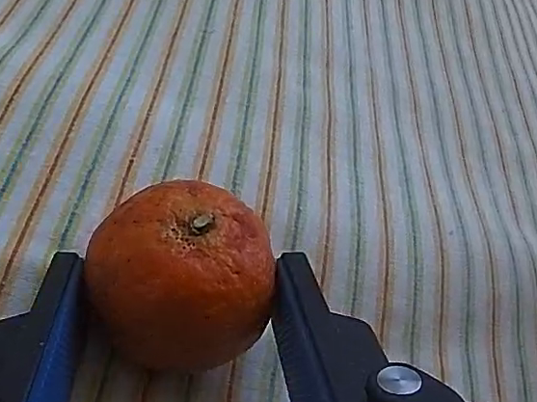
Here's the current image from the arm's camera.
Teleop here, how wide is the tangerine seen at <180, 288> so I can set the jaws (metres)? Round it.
about 0.04 m
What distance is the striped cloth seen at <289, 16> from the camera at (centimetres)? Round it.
about 22 cm
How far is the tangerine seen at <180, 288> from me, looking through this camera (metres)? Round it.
about 0.10 m
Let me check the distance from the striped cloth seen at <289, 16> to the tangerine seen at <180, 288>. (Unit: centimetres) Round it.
about 14 cm
